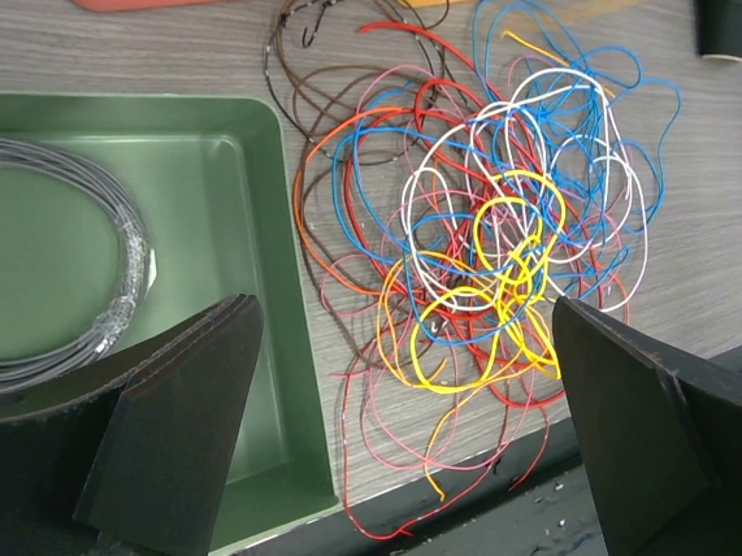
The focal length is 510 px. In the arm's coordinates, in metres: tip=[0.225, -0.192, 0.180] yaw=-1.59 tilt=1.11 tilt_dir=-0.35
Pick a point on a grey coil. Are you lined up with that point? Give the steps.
Grey coil: at (68, 166)
Going straight down, the gripper lands at: (249, 311)
Offset right in the image ≈ -0.089 m
Offset up in the image ≈ 0.066 m
Image right, in the arm's axes = (cos(yaw), sin(yaw)) = (cos(-1.59), sin(-1.59)) = (-0.019, -1.000)
Image up, in the arm's axes = (-sin(yaw), cos(yaw)) = (1.000, -0.019)
Move = offset right × image right + offset up × image up = -0.089 × (-0.019, -1.000) + 0.066 × (1.000, -0.019) = (0.068, 0.088) m
New position = tip + move = (0.225, -0.192) + (0.068, 0.088) = (0.293, -0.104) m
Distance to move = √(0.068² + 0.088²) = 0.111 m
Lined up (within 0.02 m)? 0.111 ≥ 0.02, so no
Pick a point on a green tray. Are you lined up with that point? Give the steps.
Green tray: at (198, 160)
Going straight down, the gripper lands at: (249, 311)
Offset right in the image ≈ -0.032 m
Offset up in the image ≈ 0.081 m
Image right, in the arm's axes = (cos(yaw), sin(yaw)) = (cos(-1.59), sin(-1.59)) = (-0.019, -1.000)
Image up, in the arm's axes = (-sin(yaw), cos(yaw)) = (1.000, -0.019)
Move = offset right × image right + offset up × image up = -0.032 × (-0.019, -1.000) + 0.081 × (1.000, -0.019) = (0.082, 0.030) m
New position = tip + move = (0.225, -0.192) + (0.082, 0.030) = (0.307, -0.162) m
Distance to move = √(0.082² + 0.030²) = 0.087 m
Lined up (within 0.02 m)? 0.087 ≥ 0.02, so no
